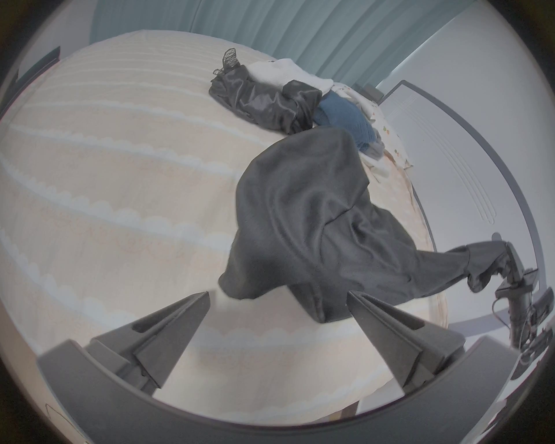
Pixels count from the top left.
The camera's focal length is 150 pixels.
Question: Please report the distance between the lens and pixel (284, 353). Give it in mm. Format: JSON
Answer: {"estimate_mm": 102}

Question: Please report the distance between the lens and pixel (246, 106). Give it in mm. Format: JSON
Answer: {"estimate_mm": 190}

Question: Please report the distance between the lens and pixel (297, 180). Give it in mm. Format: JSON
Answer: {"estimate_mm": 174}

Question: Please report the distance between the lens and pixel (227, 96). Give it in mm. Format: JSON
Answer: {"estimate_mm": 193}

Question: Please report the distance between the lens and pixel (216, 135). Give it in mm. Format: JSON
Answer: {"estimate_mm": 165}

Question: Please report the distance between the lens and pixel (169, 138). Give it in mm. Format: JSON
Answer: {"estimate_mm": 134}

